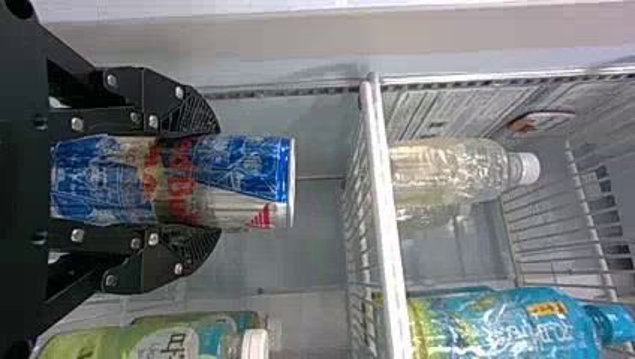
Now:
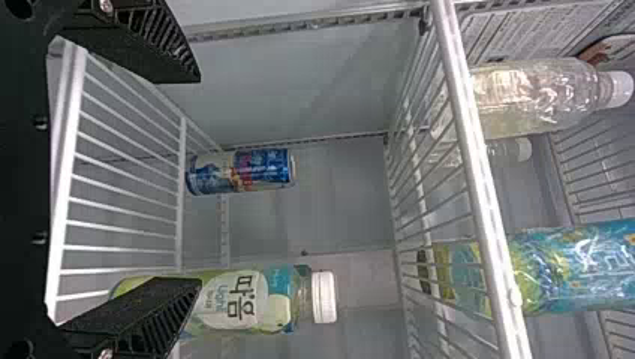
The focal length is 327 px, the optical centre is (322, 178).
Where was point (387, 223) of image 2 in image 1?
[340, 265]
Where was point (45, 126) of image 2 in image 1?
on the gripper
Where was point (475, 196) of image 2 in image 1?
[383, 273]
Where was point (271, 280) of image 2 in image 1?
[204, 339]
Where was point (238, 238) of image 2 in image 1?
[195, 274]
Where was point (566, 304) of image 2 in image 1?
out of view
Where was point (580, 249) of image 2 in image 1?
[487, 318]
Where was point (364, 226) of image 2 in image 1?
[320, 267]
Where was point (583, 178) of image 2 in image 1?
[523, 229]
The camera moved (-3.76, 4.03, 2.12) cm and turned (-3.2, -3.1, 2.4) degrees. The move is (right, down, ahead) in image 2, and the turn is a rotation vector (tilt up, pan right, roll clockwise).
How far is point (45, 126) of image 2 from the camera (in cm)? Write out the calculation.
Same point in image 1: it moves with the camera, so can't triangulate
Depth by eye ≈ 7.8 cm
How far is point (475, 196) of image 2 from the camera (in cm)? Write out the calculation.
Same point in image 1: (383, 273)
Lens distortion: small
Without the rotation = (383, 273) rotated by (3.2, 3.1, -2.4) degrees = (404, 252)
Parallax in x = 404 − 475 = -71 px
Pixels from centre = 404 − 322 = 82 px
Depth = (focal length × move right − pixels from centre × move ahead) ÷ parallax = (327 × (-3.76) − 82 × 2.12) ÷ (-71) = (-1229.52 − 173.84) ÷ (-71) = -1403.36 ÷ (-71) = 19.8 cm
